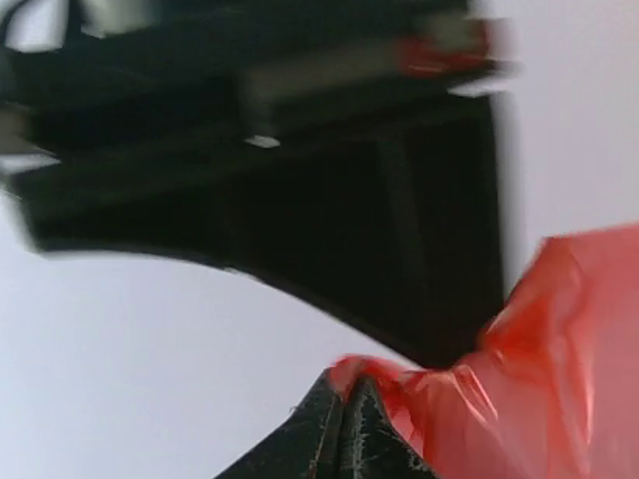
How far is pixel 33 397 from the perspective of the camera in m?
0.670

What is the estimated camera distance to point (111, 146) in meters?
0.118

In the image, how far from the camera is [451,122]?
0.126 meters

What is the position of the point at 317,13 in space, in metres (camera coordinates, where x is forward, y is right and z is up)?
(0.108, 0.000, 0.039)

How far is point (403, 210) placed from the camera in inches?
5.26

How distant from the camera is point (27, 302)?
26.54 inches

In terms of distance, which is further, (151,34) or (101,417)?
(101,417)

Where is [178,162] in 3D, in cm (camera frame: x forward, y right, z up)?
(11.9, -2.6, 1.4)

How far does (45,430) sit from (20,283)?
159mm

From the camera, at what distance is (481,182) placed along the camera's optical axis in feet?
0.437

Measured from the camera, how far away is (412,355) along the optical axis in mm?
144

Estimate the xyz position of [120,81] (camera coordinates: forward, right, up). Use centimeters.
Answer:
(10.6, -3.3, 2.6)

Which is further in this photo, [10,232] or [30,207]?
[10,232]

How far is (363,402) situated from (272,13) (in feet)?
0.237

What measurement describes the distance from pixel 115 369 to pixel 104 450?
0.088 metres

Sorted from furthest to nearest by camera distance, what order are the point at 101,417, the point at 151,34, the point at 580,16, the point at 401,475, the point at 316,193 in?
the point at 101,417, the point at 580,16, the point at 316,193, the point at 151,34, the point at 401,475

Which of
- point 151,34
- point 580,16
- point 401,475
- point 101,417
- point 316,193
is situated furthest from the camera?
point 101,417

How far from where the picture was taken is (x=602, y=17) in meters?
0.593

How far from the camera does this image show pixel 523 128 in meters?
0.611

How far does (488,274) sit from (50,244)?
94 mm

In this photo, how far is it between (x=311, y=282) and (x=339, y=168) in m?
0.025

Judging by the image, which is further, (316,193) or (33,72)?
(316,193)

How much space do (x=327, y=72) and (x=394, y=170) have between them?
29mm
